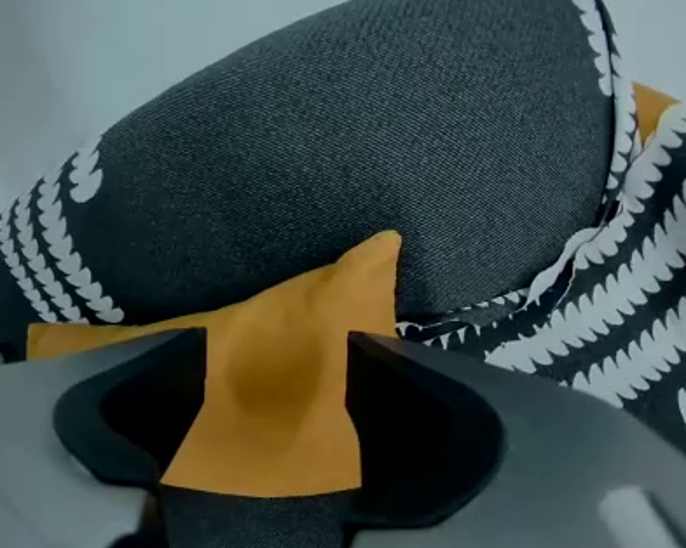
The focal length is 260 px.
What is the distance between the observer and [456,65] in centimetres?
14.1

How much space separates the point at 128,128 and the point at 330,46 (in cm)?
16.6

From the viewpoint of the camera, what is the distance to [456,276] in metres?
0.22

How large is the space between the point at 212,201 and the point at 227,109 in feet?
0.22

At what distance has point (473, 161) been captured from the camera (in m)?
0.17

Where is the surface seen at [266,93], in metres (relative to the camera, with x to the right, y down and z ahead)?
(-0.044, -0.112, 0.135)

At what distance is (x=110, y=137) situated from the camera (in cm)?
14.1

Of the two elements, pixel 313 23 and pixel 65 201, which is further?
pixel 65 201

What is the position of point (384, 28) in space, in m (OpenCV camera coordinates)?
(0.036, -0.147, 0.124)

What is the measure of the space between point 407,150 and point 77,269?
312mm

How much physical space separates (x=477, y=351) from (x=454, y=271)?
0.09 metres

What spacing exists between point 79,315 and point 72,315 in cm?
1.6

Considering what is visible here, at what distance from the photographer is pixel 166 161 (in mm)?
150

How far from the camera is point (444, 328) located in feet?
0.80

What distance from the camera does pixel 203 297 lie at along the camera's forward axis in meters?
0.20

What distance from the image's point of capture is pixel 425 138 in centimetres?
16.1

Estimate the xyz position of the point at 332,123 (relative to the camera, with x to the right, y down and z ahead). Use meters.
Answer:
(-0.003, -0.093, 0.149)

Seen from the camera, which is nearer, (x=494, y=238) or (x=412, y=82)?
(x=412, y=82)

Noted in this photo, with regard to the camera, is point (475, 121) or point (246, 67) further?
point (475, 121)

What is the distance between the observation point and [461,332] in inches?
9.58

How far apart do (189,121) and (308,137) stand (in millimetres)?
85
